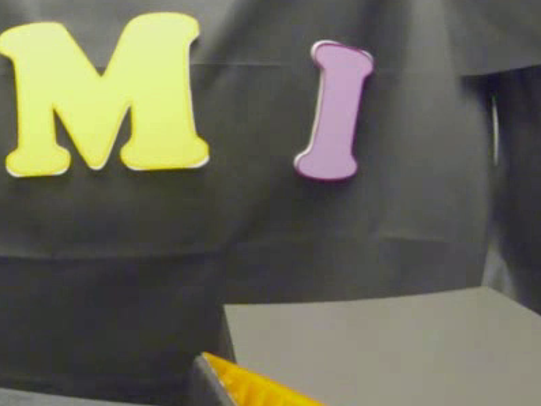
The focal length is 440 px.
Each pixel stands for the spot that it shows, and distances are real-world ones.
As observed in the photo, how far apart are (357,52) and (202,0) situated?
15.2cm

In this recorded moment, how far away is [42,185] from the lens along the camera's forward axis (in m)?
0.35

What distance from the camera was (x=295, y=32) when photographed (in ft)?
1.22

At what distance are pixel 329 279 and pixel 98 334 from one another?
0.24m

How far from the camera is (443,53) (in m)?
0.41

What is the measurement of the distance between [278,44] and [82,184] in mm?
228

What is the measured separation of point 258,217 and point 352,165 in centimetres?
10.7

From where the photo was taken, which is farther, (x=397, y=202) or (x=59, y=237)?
(x=397, y=202)

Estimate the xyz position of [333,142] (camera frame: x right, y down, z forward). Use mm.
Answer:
(61, -62, 405)

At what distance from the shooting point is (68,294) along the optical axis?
38.4 centimetres

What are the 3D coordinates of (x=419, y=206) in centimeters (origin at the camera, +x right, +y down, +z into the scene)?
(15.9, 0.5, 43.8)

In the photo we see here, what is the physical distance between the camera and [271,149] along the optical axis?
0.39 meters

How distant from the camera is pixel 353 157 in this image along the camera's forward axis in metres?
0.41

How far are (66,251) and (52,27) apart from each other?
0.781 ft

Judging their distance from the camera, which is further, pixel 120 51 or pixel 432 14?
pixel 432 14

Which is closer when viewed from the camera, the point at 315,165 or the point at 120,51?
the point at 120,51

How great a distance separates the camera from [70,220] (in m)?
0.36

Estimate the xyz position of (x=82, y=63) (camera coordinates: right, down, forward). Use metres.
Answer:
(-0.153, -0.140, 0.333)

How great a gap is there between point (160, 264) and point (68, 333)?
0.13 meters

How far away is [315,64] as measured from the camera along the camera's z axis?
1.255 feet

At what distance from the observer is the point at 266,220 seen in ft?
1.34
